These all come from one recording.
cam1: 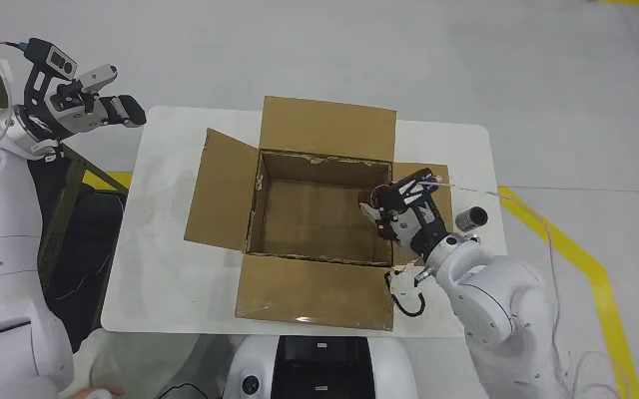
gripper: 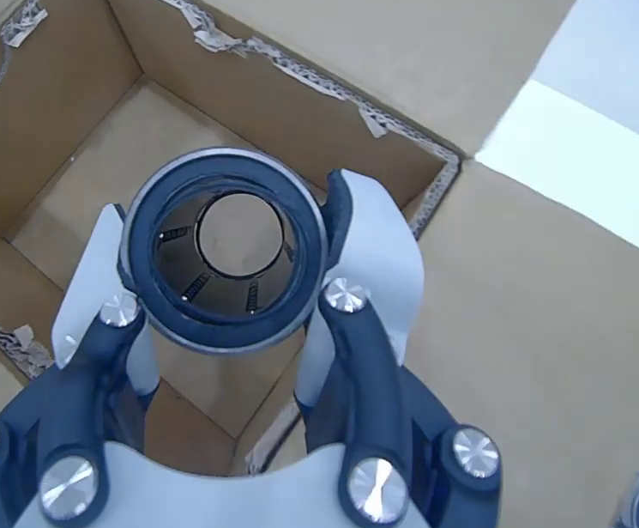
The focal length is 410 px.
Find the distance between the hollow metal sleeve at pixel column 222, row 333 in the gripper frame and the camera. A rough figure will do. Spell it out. ninety-two millimetres
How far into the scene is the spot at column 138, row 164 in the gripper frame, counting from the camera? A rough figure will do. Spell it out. three hundred sixty-six millimetres
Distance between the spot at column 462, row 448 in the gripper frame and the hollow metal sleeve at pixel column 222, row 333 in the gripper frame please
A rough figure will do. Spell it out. fifty-one millimetres
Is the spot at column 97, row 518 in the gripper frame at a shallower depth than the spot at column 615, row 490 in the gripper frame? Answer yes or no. yes
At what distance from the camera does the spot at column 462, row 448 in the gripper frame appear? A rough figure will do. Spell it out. seventy-nine millimetres
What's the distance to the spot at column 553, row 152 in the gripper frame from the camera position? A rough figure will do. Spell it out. four hundred sixteen millimetres
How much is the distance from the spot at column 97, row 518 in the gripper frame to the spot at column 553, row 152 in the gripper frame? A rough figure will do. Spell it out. four hundred sixty-four millimetres
